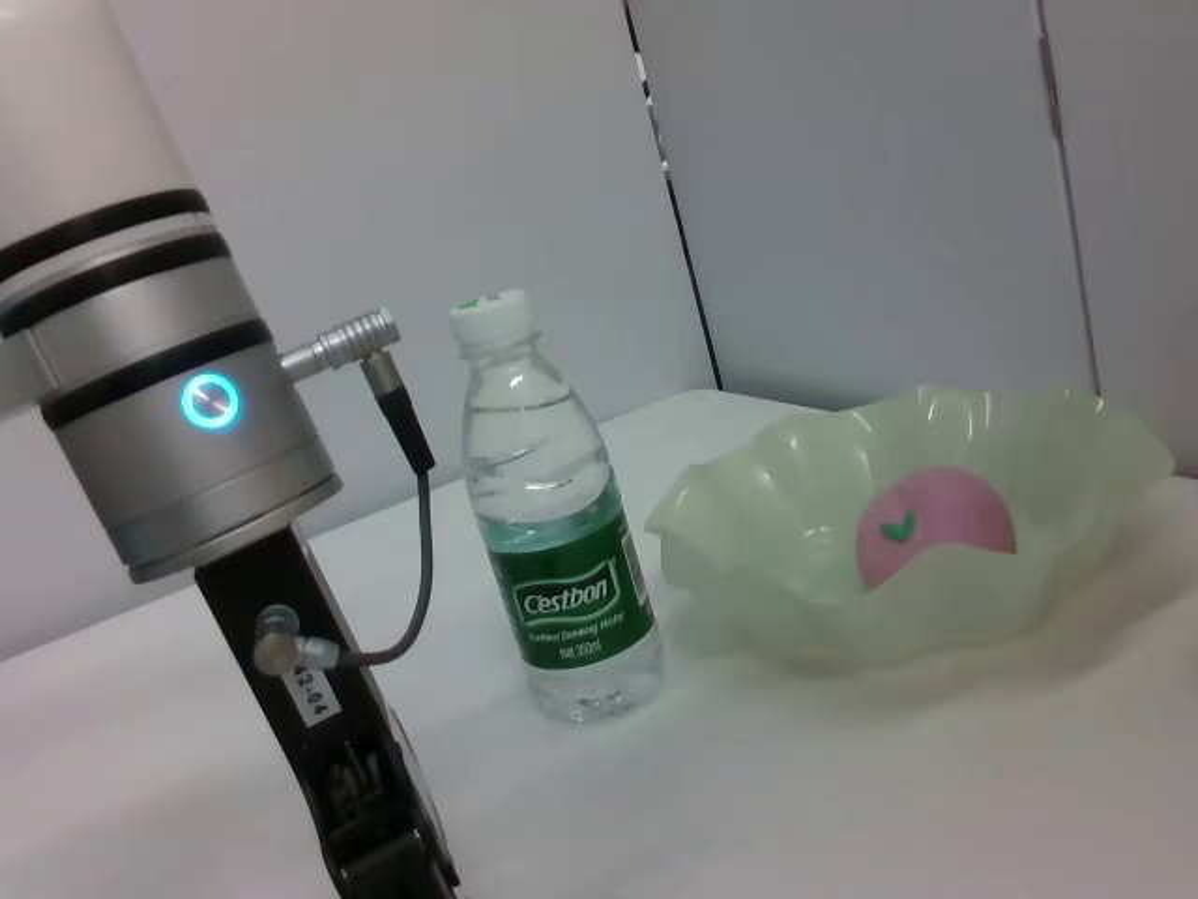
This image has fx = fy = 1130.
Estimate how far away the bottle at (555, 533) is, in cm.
46.1
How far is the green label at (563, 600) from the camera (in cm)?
46.3
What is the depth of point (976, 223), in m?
0.622
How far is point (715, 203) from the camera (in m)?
0.859
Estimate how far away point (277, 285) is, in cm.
80.4
